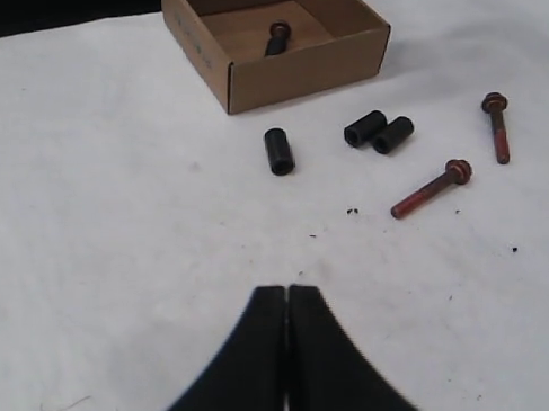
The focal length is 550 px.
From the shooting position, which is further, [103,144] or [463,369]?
[103,144]

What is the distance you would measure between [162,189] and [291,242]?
0.313ft

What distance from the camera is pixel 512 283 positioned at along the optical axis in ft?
1.147

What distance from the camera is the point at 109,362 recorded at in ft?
0.972

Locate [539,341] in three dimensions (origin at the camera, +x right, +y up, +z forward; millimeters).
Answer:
(151, -78, 323)

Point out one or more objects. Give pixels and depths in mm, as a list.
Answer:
- counter [55, 266]: 332 mm

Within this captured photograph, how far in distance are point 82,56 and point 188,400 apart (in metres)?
0.448

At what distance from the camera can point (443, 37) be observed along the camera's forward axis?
1.764ft

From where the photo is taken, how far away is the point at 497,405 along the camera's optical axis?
296 millimetres

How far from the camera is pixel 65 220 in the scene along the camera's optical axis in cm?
35.5

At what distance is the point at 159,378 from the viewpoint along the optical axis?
293mm

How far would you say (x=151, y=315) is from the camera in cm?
31.6

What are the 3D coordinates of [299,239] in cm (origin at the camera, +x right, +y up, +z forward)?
(1.6, -2.2, 35.9)

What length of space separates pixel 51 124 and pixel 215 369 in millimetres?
373

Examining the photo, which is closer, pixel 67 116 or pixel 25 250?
pixel 25 250

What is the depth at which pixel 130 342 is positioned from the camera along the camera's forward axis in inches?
11.98

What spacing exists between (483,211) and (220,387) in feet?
1.133

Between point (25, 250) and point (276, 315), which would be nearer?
point (276, 315)
